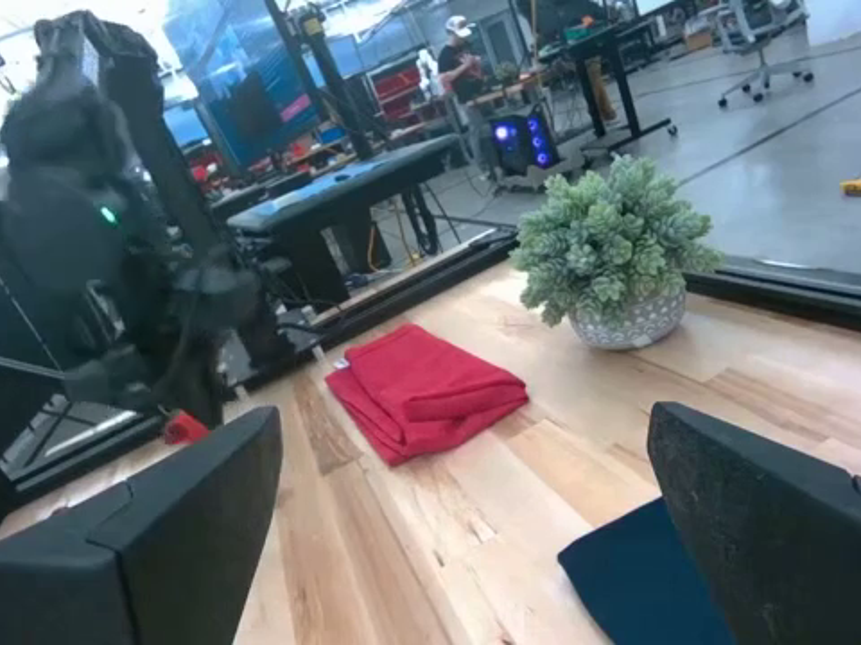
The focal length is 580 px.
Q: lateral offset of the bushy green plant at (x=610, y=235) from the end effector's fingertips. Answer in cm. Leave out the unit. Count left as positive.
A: -12.8
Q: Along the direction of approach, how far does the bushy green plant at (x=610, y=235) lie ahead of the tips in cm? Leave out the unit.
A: 30.6
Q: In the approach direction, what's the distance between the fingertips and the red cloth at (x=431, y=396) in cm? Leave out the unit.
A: 32.2
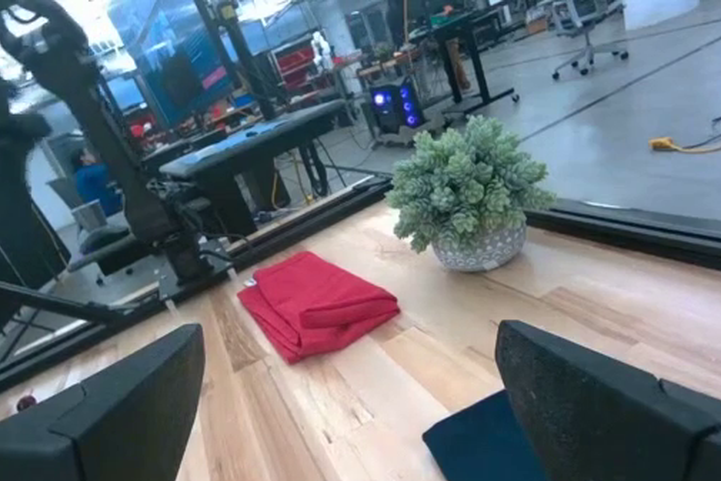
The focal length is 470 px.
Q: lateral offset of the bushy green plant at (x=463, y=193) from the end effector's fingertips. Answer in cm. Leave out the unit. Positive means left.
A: -12.5
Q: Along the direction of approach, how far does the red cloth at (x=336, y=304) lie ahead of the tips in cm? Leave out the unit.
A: 32.6
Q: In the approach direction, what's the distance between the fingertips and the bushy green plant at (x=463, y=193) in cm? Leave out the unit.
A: 30.0
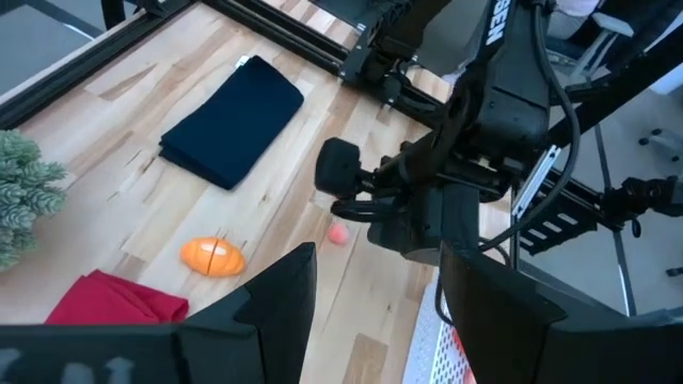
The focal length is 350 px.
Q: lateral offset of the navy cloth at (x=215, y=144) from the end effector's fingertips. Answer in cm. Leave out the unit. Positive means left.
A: +19.8
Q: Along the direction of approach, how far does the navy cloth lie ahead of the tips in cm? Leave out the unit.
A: 39.4
